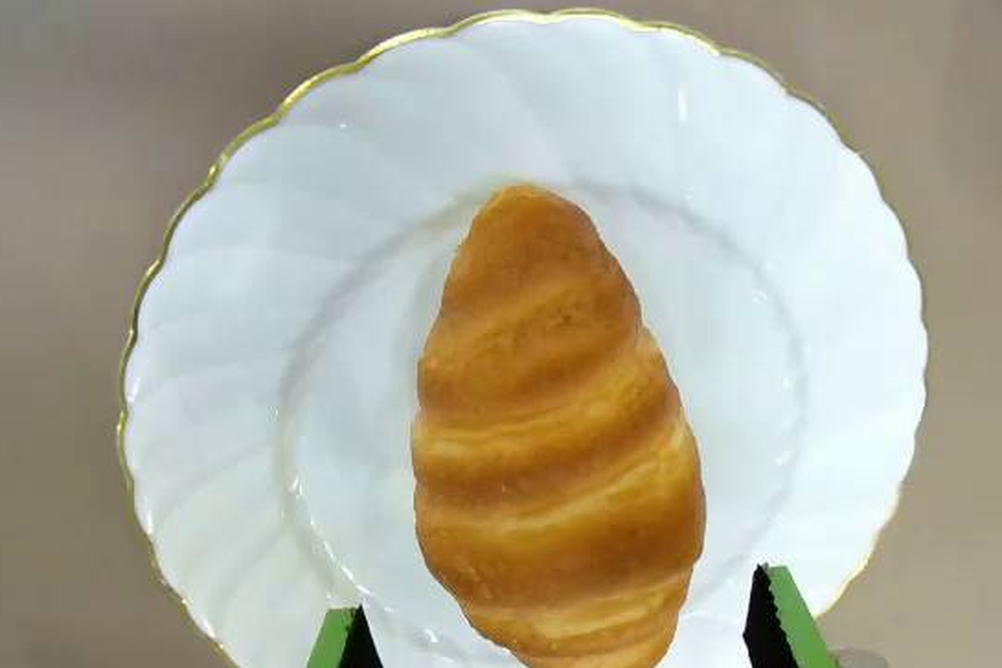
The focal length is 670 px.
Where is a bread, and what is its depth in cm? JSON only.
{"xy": [557, 444], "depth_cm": 13.4}
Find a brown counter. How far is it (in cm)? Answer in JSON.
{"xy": [24, 149], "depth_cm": 12.4}
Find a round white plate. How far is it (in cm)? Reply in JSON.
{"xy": [265, 334], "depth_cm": 14.5}
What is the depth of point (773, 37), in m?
0.138
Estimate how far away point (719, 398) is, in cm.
17.3
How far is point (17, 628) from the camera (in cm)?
19.1
